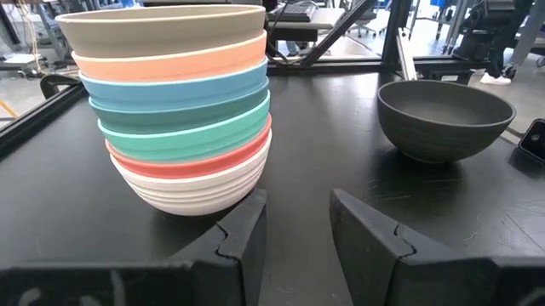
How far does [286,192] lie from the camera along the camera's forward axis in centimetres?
30.8

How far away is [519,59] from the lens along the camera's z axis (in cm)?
325.7

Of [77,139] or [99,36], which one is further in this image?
[77,139]

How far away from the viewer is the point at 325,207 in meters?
0.29

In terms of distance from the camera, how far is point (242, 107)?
19.9 centimetres

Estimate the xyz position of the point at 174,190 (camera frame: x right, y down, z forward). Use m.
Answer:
(-0.078, 0.027, 0.214)

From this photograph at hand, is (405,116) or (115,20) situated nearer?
(115,20)

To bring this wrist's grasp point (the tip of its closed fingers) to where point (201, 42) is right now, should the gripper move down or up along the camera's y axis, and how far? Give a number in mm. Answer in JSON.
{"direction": "up", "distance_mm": 84}

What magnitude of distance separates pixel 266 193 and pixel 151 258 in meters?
0.13

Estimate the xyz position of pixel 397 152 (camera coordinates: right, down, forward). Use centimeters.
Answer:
(16.8, -0.4, 37.7)

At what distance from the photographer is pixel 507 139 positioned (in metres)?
0.40

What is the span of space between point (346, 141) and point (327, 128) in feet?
0.15

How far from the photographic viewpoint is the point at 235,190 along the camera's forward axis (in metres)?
0.24

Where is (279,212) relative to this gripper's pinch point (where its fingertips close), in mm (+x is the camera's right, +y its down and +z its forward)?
(-5, 39, 172)

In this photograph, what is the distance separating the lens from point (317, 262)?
0.23 meters

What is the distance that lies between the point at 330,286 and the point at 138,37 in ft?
0.70

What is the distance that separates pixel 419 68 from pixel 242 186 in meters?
0.68

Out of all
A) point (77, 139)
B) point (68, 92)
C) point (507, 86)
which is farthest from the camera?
point (507, 86)

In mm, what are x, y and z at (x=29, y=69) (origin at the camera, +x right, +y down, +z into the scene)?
(-3012, -1061, 3346)

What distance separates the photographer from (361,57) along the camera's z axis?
0.74m

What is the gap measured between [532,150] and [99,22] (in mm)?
487

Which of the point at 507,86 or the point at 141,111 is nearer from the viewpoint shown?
the point at 141,111

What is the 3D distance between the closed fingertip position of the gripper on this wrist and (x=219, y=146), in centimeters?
11.0

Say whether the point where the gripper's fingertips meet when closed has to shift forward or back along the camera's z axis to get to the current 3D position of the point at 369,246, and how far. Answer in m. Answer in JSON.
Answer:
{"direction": "back", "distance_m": 0.037}

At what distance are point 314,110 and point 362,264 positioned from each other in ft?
1.44

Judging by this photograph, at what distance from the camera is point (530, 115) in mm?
2409

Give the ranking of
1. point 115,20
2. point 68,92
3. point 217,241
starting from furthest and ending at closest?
point 68,92
point 115,20
point 217,241
